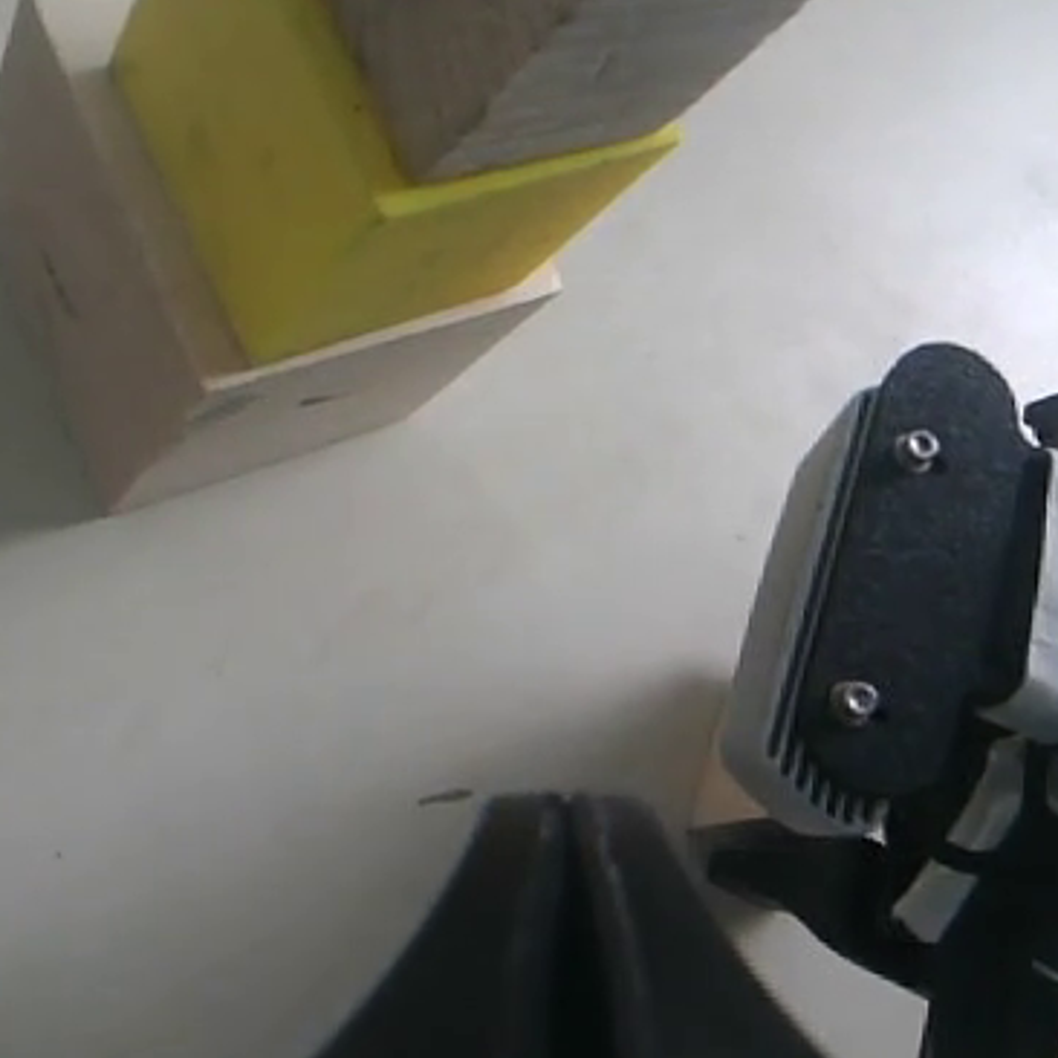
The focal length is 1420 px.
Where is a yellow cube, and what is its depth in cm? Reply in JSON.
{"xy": [316, 238], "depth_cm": 21.7}
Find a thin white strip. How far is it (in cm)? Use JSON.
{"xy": [1053, 703], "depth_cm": 23.0}
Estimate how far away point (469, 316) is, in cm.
27.7
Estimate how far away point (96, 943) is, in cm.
28.6
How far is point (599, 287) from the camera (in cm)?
39.5
